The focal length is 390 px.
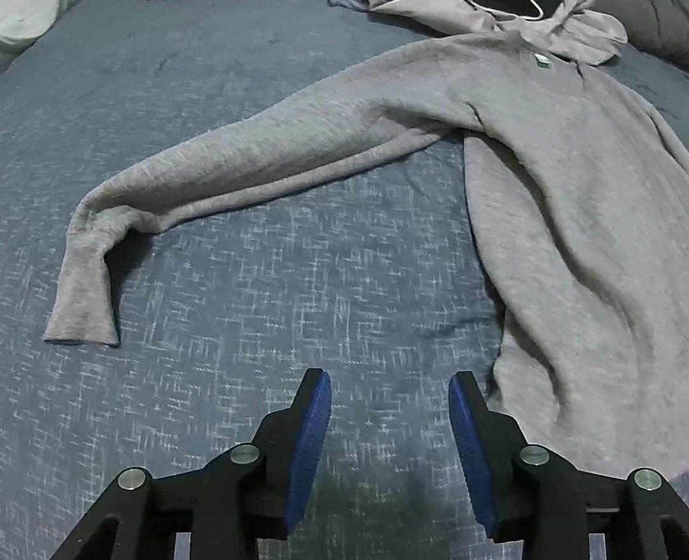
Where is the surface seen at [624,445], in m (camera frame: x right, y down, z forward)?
(0.199, 0.123, 0.212)

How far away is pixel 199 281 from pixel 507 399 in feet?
0.762

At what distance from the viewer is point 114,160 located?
1.118 ft

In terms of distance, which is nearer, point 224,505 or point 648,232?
point 224,505

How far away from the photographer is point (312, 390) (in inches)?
4.22

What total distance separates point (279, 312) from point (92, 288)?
141 millimetres

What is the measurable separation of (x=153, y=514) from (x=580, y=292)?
325 mm

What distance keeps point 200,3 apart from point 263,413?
0.728 meters

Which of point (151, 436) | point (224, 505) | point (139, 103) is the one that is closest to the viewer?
point (224, 505)

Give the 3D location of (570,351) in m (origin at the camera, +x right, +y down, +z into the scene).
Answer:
(0.162, 0.053, 0.247)

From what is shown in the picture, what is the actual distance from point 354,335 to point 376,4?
0.538 m

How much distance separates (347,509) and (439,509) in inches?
2.24

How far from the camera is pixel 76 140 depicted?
0.358m

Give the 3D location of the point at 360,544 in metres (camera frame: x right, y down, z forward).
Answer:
(0.005, 0.155, 0.192)

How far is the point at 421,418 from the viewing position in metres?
0.239

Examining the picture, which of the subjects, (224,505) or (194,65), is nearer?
(224,505)

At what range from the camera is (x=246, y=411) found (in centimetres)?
23.1

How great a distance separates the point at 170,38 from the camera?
49.5 cm

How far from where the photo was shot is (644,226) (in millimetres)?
334

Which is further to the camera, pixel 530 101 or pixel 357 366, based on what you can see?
pixel 530 101

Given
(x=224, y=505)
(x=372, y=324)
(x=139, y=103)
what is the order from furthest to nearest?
1. (x=139, y=103)
2. (x=372, y=324)
3. (x=224, y=505)

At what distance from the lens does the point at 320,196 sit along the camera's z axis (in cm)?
33.1

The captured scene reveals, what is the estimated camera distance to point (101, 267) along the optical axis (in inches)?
9.50
